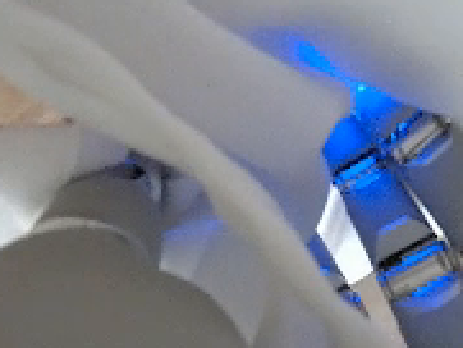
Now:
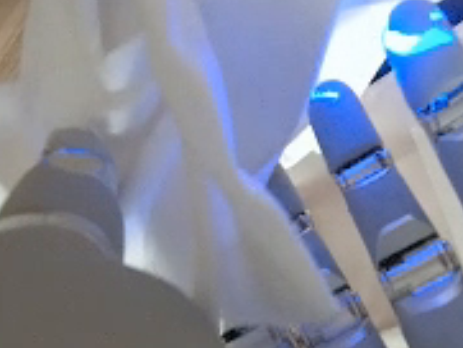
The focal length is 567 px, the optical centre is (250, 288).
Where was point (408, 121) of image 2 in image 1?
hidden
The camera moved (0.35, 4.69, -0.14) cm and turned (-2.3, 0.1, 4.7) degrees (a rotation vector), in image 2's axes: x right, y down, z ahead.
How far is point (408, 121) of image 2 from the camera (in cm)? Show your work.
In image 1: hidden, so can't triangulate
Depth by eye ≈ 44.7 cm
